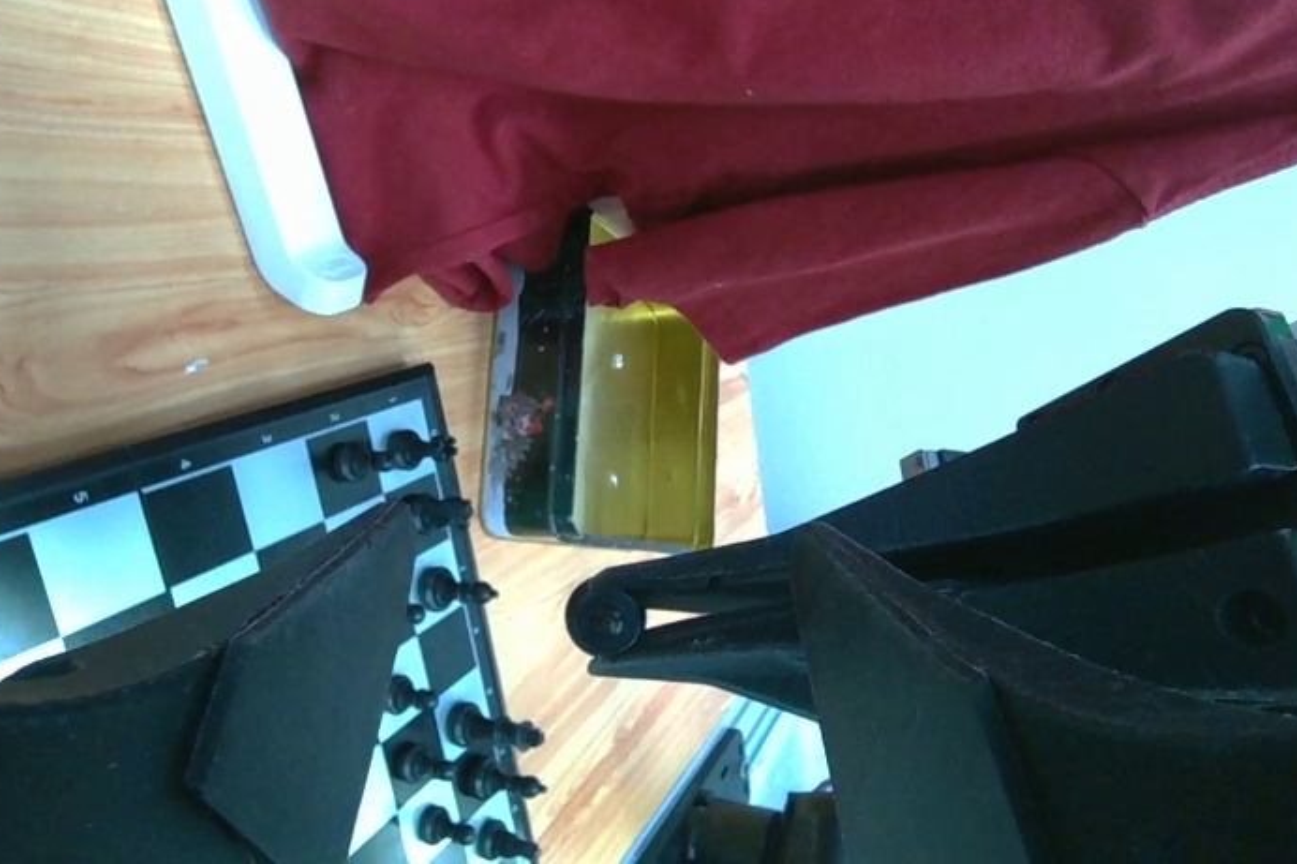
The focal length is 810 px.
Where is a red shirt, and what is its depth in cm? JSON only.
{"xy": [876, 132], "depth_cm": 30.0}
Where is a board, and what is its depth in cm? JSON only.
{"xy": [21, 568], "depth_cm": 21.8}
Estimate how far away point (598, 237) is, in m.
0.393
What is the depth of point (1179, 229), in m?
0.607
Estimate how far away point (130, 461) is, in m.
0.244
